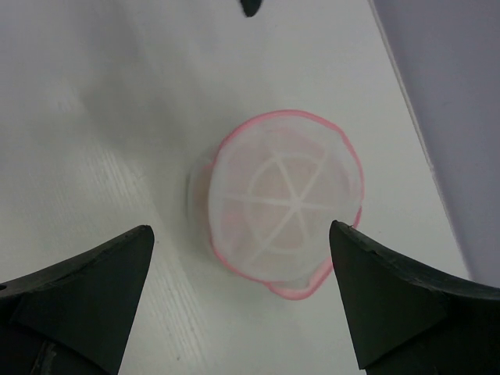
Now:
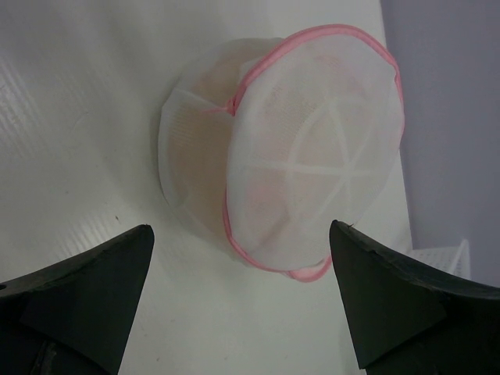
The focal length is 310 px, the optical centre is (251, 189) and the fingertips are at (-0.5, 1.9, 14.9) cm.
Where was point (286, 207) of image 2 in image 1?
[248, 226]
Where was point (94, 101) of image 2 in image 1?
[150, 167]
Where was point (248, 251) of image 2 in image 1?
[226, 258]
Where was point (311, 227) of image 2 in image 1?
[271, 243]
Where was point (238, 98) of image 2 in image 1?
[216, 157]
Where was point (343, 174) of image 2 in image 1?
[292, 205]
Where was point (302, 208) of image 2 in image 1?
[261, 228]
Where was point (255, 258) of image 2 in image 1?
[231, 263]
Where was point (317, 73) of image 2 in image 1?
[266, 139]
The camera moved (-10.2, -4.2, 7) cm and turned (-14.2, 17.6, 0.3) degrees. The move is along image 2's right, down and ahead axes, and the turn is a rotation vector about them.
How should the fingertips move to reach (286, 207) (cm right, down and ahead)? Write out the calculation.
Same point in image 1: (248, 226)
Lens distortion: small
Without the rotation = (248, 226) rotated by (14.2, -17.6, -0.3) degrees = (149, 148)
Parallax in x = 149 - 286 = -137 px
Pixels from centre = 149 - 251 = -102 px
Depth = (focal length · move right - pixels from centre · move ahead) / parallax = (310 · (-10.2) - (-102) · 7) / (-137) = (-3162 - (-714)) / (-137) = -2448 / (-137) = 17.9 cm
Right of the camera = (x - centre x) · depth / focal length = (286 - 251) · 17.9 / 310 = 2.0 cm
Down from the camera = (y - centre y) · depth / focal length = (207 - 189) · 17.9 / 310 = 1.0 cm
Offset = (right, down, depth) - fingertips = (2.0, 1.0, 17.9) - (-0.5, 1.9, 14.9) = (2.5, -0.9, 3.0) cm
Is that point where the fingertips would close? no
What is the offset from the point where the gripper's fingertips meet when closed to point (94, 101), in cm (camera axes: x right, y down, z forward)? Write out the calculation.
Same point in image 1: (150, 167)
Lens distortion: small
Without the rotation = (150, 167) rotated by (14.2, -17.6, -0.3) degrees = (18, 76)
Parallax in x = 18 - 94 = -76 px
Pixels from centre = 18 - 251 = -233 px
Depth = (focal length · move right - pixels from centre · move ahead) / parallax = (310 · (-10.2) - (-233) · 7) / (-76) = (-3162 - (-1631)) / (-76) = -1531 / (-76) = 20.1 cm
Right of the camera ≈ -10.3 cm
Down from the camera ≈ -5.8 cm
Offset = (right, down, depth) - fingertips = (-10.3, -5.8, 20.1) - (-0.5, 1.9, 14.9) = (-9.8, -7.7, 5.2) cm
Is that point where the fingertips would close? no
